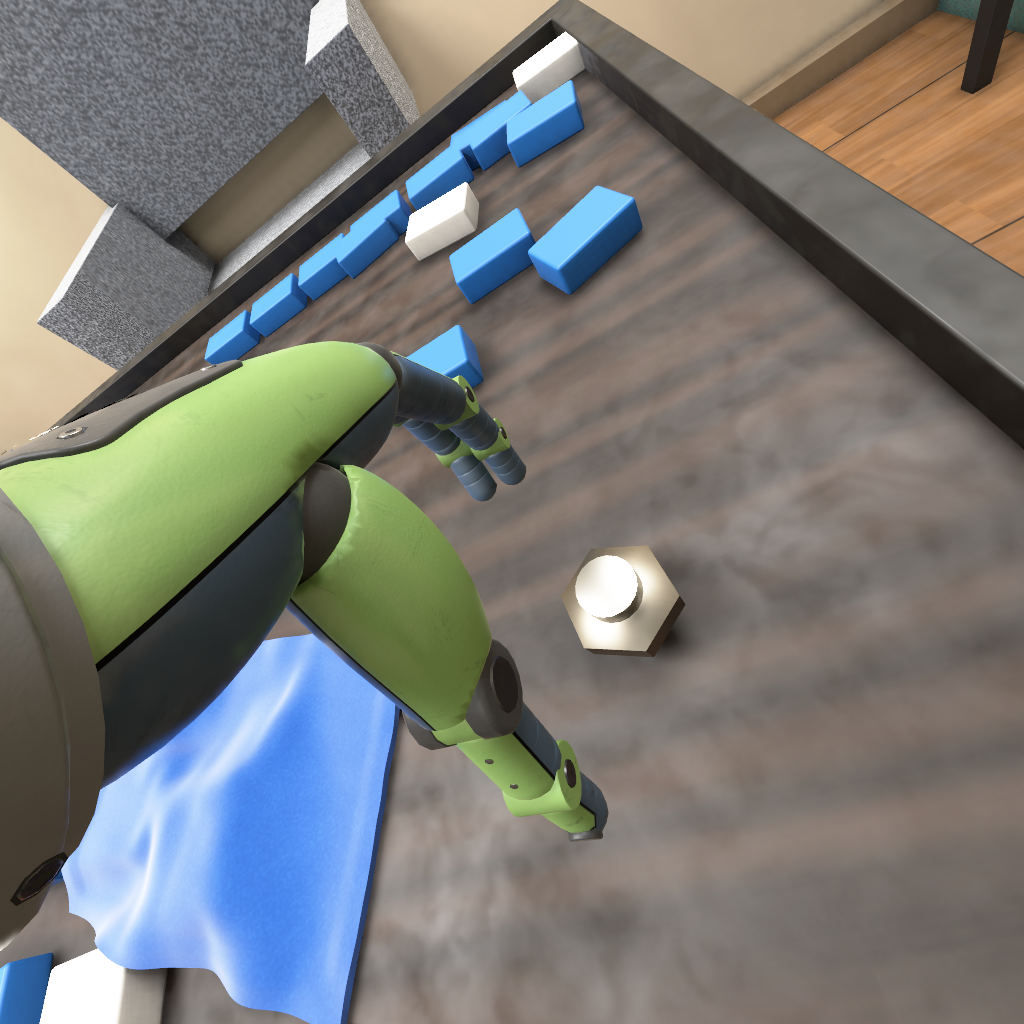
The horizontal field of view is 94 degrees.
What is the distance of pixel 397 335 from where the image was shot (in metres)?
0.493

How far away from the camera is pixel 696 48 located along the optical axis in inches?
50.59

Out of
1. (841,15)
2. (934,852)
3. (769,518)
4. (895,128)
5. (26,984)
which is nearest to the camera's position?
(934,852)

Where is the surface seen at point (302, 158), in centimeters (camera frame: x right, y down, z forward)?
(-56.7, -95.6, 128.8)

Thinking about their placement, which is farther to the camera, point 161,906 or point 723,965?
point 161,906

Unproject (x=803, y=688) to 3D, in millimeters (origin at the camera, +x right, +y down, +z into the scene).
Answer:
(125, 76, 204)

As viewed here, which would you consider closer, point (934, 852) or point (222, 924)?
point (934, 852)

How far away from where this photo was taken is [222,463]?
0.063 meters

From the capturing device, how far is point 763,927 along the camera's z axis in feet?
0.586

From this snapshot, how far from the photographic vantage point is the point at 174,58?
1010 mm

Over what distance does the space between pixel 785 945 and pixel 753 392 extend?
0.251 m

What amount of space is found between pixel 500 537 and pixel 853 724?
8.01 inches

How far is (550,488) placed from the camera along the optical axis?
1.031 feet

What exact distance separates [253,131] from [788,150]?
1.330 metres

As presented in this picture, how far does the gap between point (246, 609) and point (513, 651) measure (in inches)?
9.01

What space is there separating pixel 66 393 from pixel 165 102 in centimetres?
111.0

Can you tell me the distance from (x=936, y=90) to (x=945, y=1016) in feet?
6.002

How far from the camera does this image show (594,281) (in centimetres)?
38.2

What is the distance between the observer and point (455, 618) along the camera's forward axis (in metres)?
0.091

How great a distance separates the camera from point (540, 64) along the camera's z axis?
21.43 inches

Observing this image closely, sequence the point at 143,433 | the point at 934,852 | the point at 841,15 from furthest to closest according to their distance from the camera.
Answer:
the point at 841,15, the point at 934,852, the point at 143,433

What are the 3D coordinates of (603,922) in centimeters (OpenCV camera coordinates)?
(3.9, 17.4, 20.2)

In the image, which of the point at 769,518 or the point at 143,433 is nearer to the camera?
the point at 143,433
